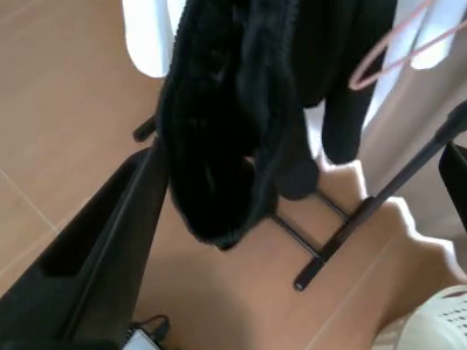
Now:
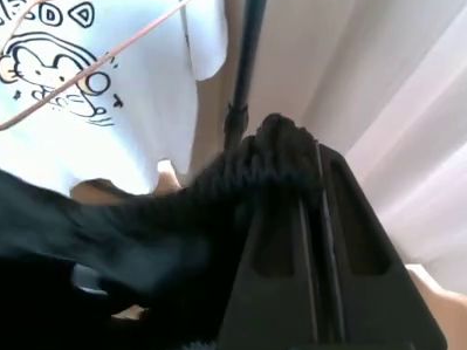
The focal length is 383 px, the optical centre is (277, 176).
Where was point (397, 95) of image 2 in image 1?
out of view
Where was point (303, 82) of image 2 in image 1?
out of view
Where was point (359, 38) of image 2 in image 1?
out of view
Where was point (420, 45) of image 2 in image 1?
out of view
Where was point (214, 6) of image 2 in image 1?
out of view
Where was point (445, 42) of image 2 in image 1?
out of view
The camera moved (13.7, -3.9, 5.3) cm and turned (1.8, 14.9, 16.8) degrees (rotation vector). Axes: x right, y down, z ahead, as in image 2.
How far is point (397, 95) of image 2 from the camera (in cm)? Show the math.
Same point in image 1: out of view, so can't triangulate
Depth by eye ~ 63.3 cm
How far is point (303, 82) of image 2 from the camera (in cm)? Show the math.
Same point in image 1: out of view, so can't triangulate
Depth by eye ~ 72.4 cm
